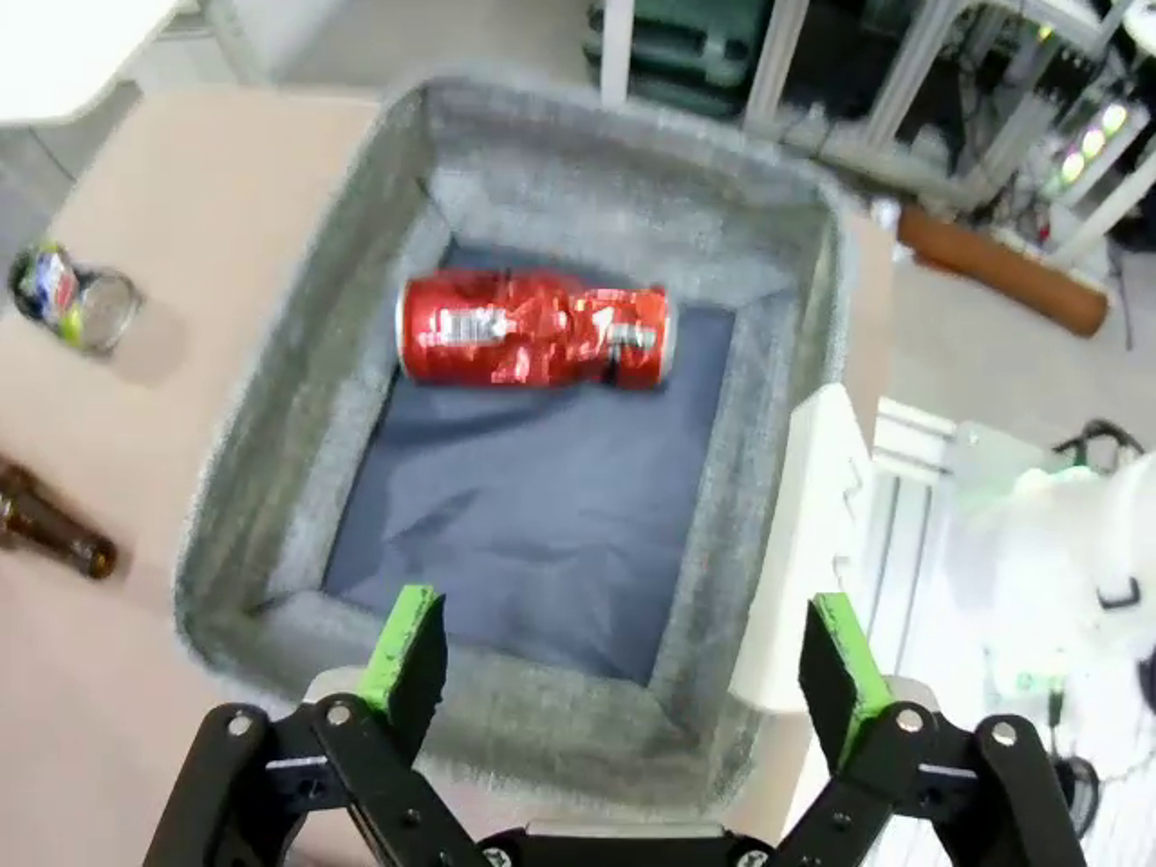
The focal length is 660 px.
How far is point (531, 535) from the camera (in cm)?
30.9
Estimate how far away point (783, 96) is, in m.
1.302
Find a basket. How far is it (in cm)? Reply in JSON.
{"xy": [253, 488], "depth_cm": 24.9}
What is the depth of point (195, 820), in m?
0.068
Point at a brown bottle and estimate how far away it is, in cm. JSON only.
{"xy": [51, 528], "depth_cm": 27.4}
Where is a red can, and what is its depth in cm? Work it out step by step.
Location: (537, 331)
Edge pixels: (398, 327), (670, 330)
Span in pixels = √((670 - 398)² + (330 - 327)²) = 272 px
True span ≈ 12.9 cm
Distance from the camera = focal length × true span / span in pixels = 660 × 12.9 / 272 = 31.3 cm
